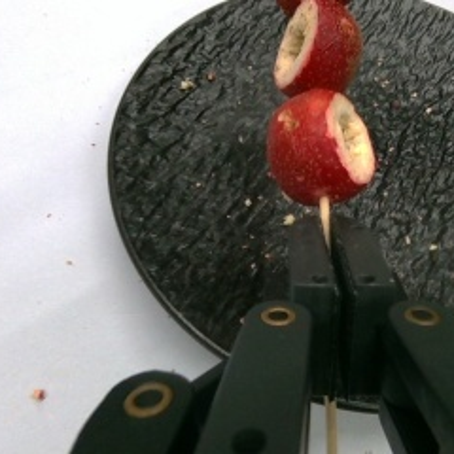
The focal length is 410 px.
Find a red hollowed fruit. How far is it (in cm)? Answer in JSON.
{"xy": [320, 156], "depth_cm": 9.1}
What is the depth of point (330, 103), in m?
0.093
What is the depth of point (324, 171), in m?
0.092
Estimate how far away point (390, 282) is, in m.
0.077
